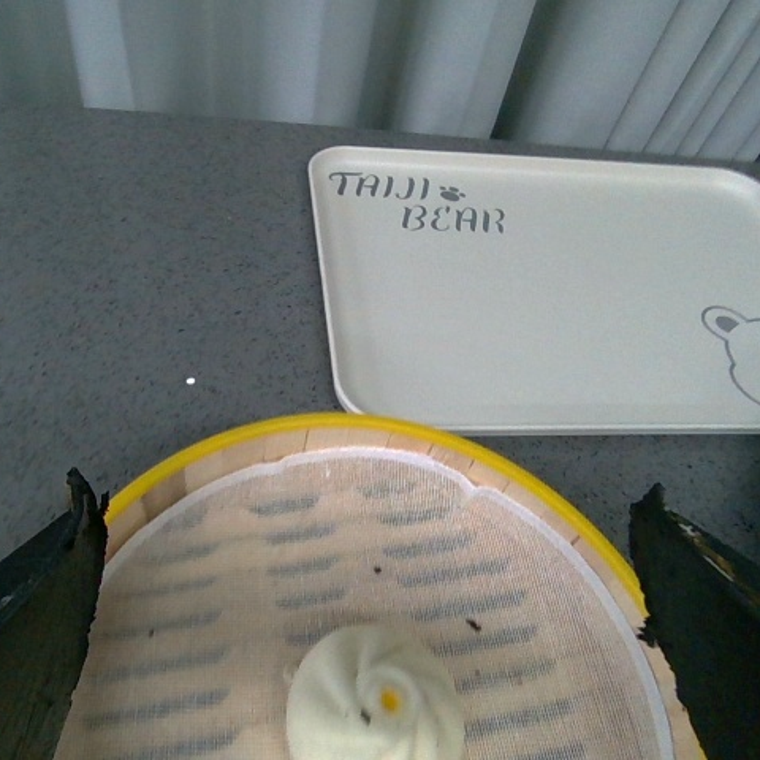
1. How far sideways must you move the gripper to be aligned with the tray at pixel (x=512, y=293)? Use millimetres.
I'd say 129 millimetres right.
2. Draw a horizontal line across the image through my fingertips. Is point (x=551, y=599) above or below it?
Point (x=551, y=599) appears below the fingertips in the image.
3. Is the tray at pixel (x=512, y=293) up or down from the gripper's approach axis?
The gripper should go down.
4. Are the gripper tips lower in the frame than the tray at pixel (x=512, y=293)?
Yes.
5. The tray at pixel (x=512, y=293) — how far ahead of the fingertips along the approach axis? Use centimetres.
Close to 31.6 centimetres.
